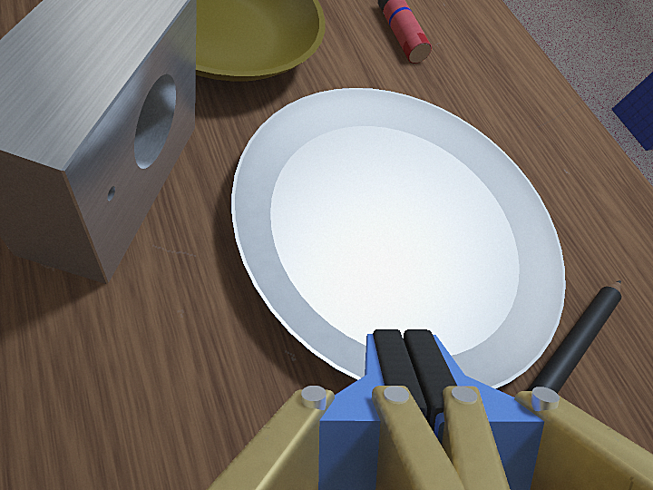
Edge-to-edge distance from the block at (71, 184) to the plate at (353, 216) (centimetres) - 2.5cm
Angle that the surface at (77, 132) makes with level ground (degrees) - 0 deg
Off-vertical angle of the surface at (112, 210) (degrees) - 0 deg
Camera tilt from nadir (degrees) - 33 deg
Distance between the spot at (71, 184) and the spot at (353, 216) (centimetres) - 10.9cm
